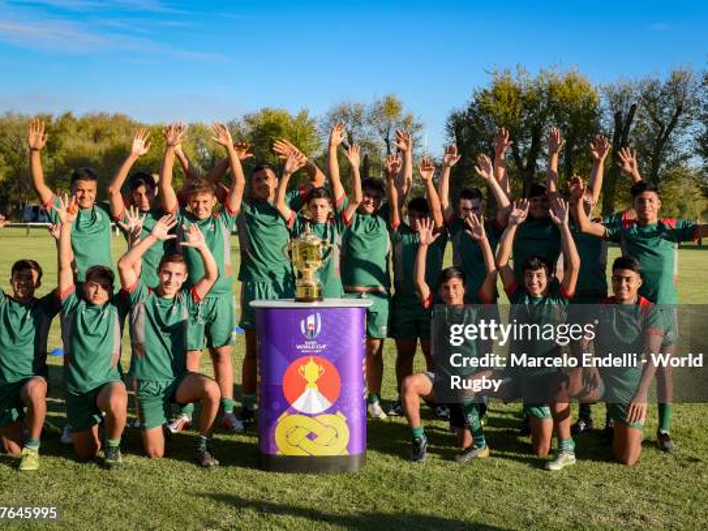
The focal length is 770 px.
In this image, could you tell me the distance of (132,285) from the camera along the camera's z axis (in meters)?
5.62

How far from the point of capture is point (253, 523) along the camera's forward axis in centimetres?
428

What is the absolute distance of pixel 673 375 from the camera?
6257mm

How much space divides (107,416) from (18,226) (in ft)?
200

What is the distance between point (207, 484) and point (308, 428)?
739 mm

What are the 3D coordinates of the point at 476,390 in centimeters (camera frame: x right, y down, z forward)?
(92, 94, 576)

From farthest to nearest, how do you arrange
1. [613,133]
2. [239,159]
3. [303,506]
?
1. [613,133]
2. [239,159]
3. [303,506]

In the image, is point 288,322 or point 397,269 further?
point 397,269

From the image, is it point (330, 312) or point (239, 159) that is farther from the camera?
point (239, 159)

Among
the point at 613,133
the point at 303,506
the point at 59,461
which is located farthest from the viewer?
the point at 613,133

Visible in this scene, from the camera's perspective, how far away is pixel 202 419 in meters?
5.42

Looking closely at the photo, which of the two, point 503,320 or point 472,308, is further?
point 503,320

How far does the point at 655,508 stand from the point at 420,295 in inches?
94.0

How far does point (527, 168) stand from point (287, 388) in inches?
2003

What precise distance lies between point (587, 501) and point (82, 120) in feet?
267

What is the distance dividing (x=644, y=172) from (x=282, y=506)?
51.5 metres

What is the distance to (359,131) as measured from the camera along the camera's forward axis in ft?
212

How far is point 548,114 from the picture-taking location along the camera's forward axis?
55192 millimetres

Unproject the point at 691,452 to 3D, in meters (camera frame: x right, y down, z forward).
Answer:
(2.51, 1.39, 5.68)

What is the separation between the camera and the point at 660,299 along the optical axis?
234 inches

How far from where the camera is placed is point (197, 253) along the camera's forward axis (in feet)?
20.3

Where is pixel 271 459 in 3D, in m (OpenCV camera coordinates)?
(-0.56, 1.31, 5.20)

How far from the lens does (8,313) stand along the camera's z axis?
570 centimetres
